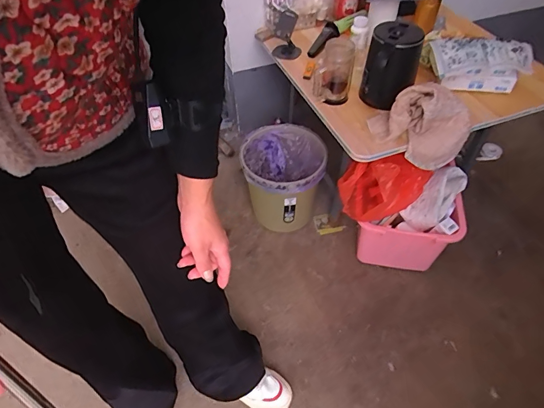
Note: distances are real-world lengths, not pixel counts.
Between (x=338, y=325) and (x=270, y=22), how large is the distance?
0.95 metres

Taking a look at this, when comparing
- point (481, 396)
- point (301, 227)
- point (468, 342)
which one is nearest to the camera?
point (481, 396)

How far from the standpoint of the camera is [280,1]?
1.22 metres

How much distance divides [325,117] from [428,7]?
55.9 centimetres

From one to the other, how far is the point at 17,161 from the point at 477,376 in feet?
3.67

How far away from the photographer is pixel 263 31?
1.24m

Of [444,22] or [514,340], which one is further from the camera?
[444,22]

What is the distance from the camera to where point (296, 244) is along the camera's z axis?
127.9cm

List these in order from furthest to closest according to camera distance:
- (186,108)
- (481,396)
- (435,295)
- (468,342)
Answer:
(435,295) → (468,342) → (481,396) → (186,108)

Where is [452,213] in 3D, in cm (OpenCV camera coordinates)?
(49.7, 2.6, 106.6)

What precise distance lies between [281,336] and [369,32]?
0.89 m

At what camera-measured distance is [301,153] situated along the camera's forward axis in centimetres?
125.3

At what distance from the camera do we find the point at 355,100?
1008 mm

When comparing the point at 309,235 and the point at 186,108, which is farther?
the point at 309,235

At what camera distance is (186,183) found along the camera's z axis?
1.638 feet

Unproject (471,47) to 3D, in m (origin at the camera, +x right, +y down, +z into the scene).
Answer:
(0.487, -0.381, 0.946)

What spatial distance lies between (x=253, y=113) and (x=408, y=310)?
2.824 feet

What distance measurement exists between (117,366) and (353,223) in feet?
2.65

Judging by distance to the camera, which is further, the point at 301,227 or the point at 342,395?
the point at 301,227

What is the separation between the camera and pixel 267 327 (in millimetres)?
1091

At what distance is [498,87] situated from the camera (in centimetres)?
100.3

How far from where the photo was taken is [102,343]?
85.3cm

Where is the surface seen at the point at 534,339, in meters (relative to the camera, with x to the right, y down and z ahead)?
(0.713, 0.367, 1.052)
